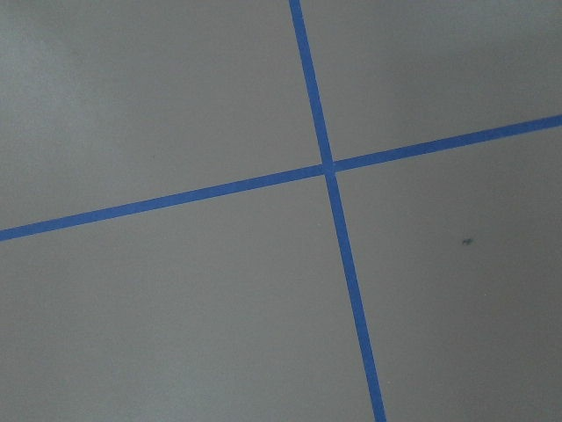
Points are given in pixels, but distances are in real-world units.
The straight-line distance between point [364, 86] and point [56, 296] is 13.6 inches.
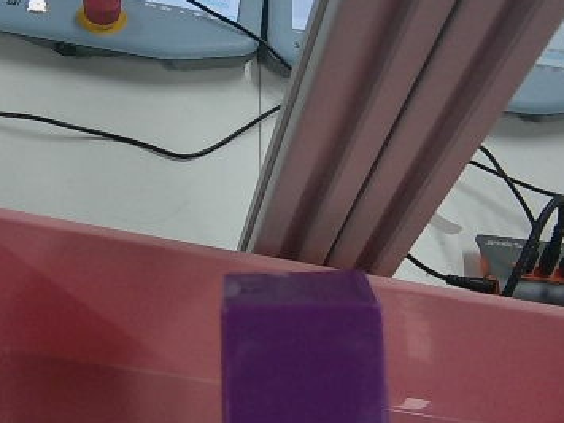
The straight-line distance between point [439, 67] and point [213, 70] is 16.5 inches.
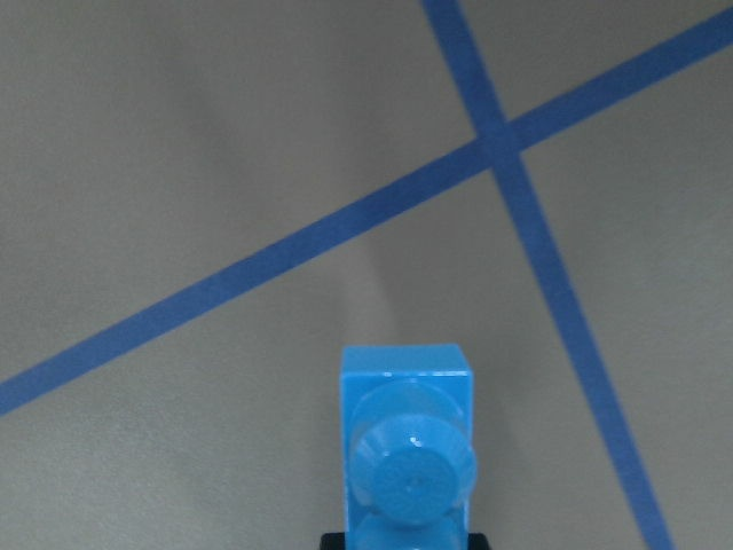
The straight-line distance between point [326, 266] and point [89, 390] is 3.6 inches.
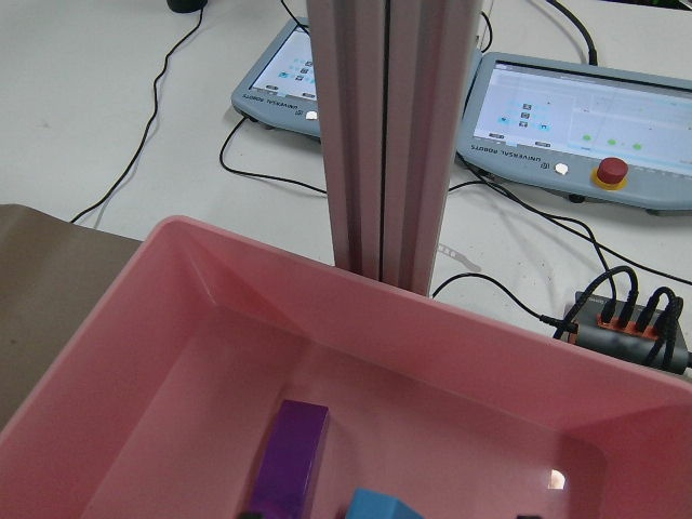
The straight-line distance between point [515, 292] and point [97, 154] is 22.1 inches.
